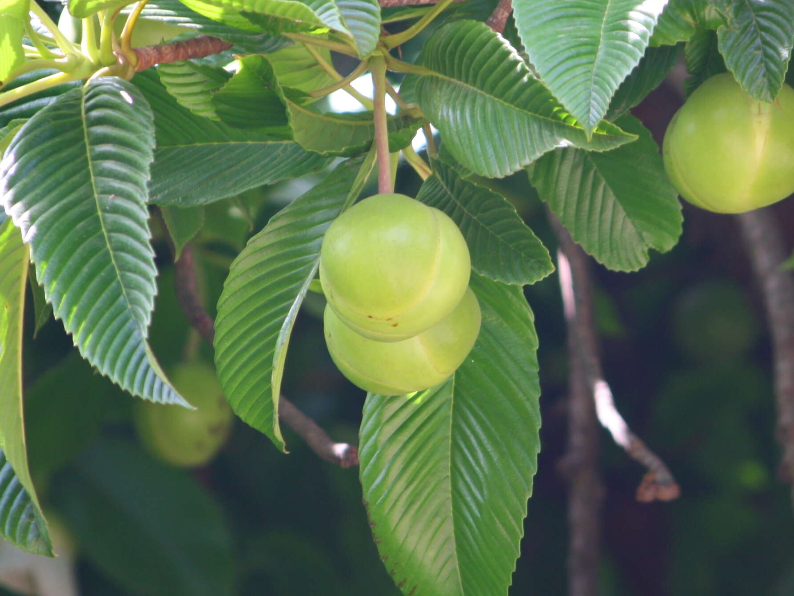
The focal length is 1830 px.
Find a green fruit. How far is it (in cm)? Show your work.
Position in the image: (404, 353)
Opposite edges: (335, 362), (476, 338)
Apparent size = √((476 − 335)² + (362 − 338)²) = 143 px
Physical size ≈ 8.7 cm
Distance from the camera = focal length × physical size ÷ apparent size = 1830 × 8.7 ÷ 143 = 111.3 cm
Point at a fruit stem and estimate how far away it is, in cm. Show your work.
Position in the image: (381, 129)
Opposite edges: (378, 58), (385, 195)
Apparent size = √((385 − 378)² + (195 − 58)²) = 137 px
Physical size ≈ 7.9 cm
Distance from the camera = focal length × physical size ÷ apparent size = 1830 × 7.9 ÷ 137 = 105.5 cm
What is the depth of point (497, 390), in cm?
119.3
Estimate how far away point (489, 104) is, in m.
1.029
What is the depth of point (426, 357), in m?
1.100
